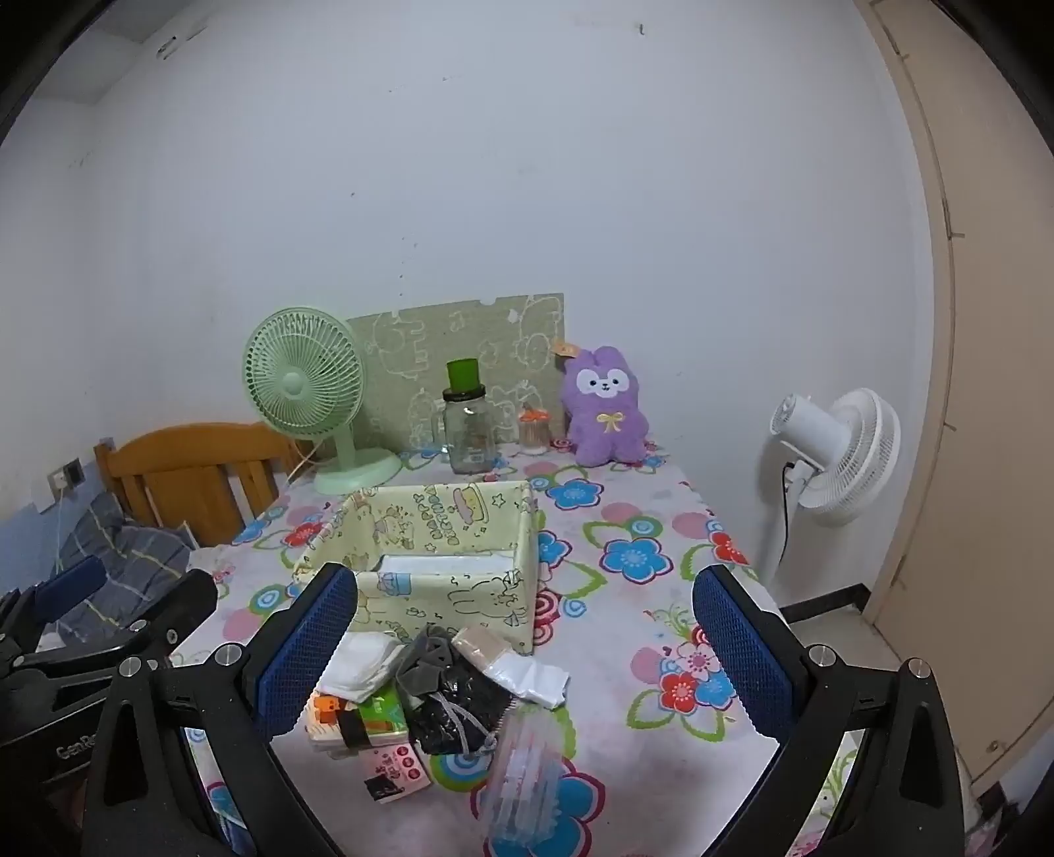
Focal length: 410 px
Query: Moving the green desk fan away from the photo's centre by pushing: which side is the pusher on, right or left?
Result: right
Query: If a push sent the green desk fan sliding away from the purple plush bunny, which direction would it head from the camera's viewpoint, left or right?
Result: left
